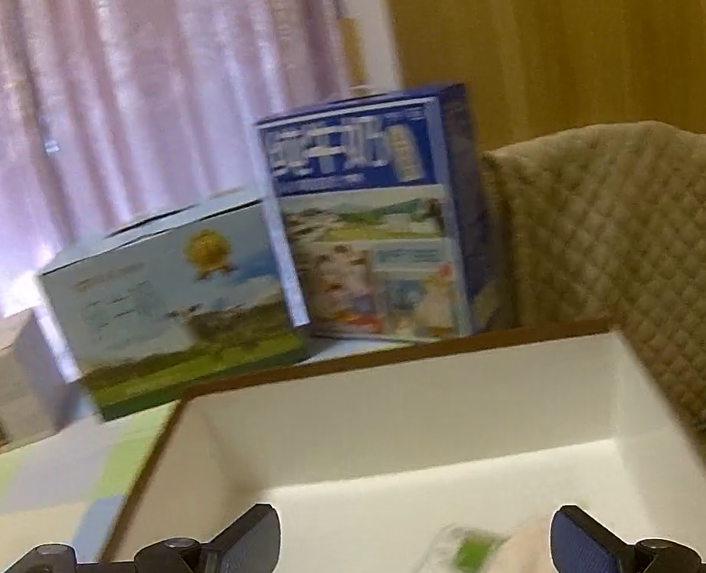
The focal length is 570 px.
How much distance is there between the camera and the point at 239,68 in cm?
142.5

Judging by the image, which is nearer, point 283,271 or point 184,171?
point 283,271

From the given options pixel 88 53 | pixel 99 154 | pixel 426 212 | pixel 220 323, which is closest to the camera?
pixel 426 212

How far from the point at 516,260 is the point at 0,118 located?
4.877 feet

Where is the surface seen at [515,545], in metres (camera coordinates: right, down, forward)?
(0.091, 0.146, 0.294)

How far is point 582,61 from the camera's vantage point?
0.666m

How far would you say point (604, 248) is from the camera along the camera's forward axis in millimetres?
688

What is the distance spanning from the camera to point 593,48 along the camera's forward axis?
0.660m

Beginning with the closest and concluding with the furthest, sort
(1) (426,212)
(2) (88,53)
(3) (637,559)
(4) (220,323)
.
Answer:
(3) (637,559)
(1) (426,212)
(4) (220,323)
(2) (88,53)

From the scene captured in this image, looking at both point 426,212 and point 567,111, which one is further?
point 567,111

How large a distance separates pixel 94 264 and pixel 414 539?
1.447 ft

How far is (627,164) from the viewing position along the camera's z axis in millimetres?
672

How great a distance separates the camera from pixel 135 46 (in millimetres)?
1389

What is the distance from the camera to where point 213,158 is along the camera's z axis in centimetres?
154.0

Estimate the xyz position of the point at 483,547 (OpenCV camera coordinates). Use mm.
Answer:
(82, 166, 334)

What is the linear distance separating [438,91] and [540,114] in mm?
224

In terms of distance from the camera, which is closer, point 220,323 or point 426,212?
point 426,212

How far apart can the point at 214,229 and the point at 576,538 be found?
1.811 feet

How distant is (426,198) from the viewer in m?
0.578

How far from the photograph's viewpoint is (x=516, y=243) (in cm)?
68.0

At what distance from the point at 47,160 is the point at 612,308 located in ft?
4.815

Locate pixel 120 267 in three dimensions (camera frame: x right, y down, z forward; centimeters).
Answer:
(-25.5, -2.8, 59.9)

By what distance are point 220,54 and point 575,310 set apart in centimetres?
115.2
